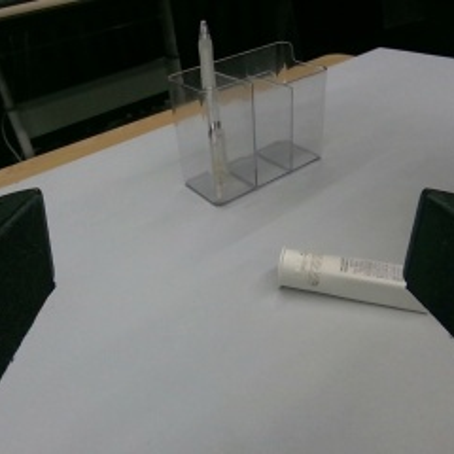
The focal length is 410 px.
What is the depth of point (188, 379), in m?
0.22
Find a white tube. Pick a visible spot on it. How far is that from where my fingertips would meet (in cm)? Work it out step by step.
Where the fingertips would meet: at (237, 234), depth ≈ 11.2 cm
White tube: at (360, 279), depth ≈ 24.0 cm
Ahead = object depth − fingertip depth = 24.0 − 11.2 = 12.8 cm
Right of the fingertips ≈ 8.4 cm
Down from the fingertips ≈ 2.8 cm
Total distance = √(ahead² + right² + down²) = √(12.8² + 8.4² + 2.8²) = 15.6 cm
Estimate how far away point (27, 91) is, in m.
1.90
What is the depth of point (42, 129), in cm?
170.5
